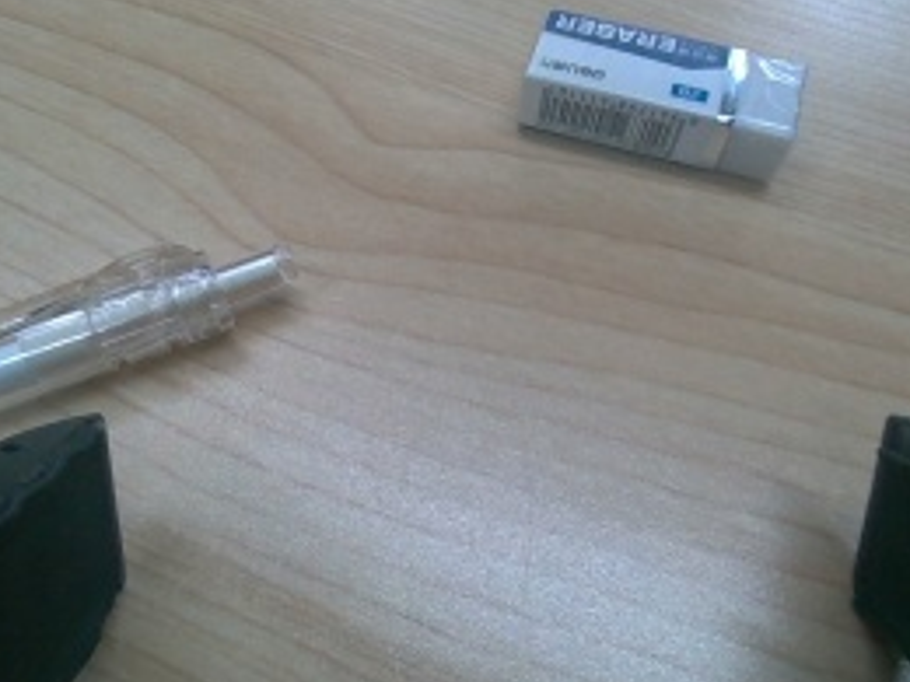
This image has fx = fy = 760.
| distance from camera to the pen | 105 mm |
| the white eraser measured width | 20 mm |
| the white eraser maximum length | 43 mm |
